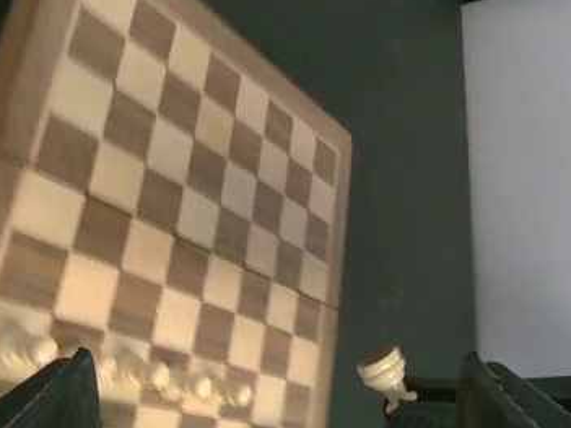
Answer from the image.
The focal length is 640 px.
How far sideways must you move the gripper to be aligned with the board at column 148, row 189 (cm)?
left: 7.0
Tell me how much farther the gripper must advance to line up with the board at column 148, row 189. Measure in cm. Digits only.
22.4
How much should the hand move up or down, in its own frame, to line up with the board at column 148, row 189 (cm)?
down: 8.1
